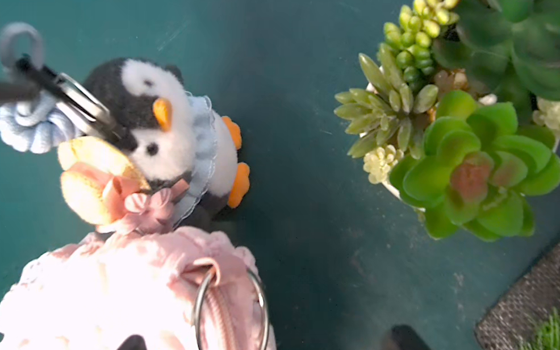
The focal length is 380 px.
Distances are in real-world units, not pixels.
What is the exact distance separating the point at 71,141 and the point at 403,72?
0.473 feet

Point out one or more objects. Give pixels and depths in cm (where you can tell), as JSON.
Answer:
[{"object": "penguin plush", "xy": [164, 128], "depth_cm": 16.2}, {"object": "metal ring", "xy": [233, 328]}]

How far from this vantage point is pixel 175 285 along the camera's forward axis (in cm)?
15.0

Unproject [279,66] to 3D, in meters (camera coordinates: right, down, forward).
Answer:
(-0.001, -0.068, 0.249)

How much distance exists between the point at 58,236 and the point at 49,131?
0.17 metres

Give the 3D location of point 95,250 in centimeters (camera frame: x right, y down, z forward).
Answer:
(-8.6, 3.2, 17.4)

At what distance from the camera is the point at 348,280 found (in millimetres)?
215

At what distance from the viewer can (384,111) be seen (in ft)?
0.55

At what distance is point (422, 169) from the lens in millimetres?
153

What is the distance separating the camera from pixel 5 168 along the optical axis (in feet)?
1.04

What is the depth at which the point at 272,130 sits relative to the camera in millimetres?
243

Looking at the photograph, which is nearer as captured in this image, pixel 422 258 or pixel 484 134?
pixel 484 134

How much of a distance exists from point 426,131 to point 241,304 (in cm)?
9.6

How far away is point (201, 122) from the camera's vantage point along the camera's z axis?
18.2 centimetres

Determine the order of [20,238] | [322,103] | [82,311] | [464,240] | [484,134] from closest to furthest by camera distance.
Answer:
[484,134]
[82,311]
[464,240]
[322,103]
[20,238]

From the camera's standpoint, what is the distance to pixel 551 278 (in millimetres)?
186

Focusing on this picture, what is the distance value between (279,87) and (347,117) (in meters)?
0.08

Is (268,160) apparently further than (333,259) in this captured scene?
Yes
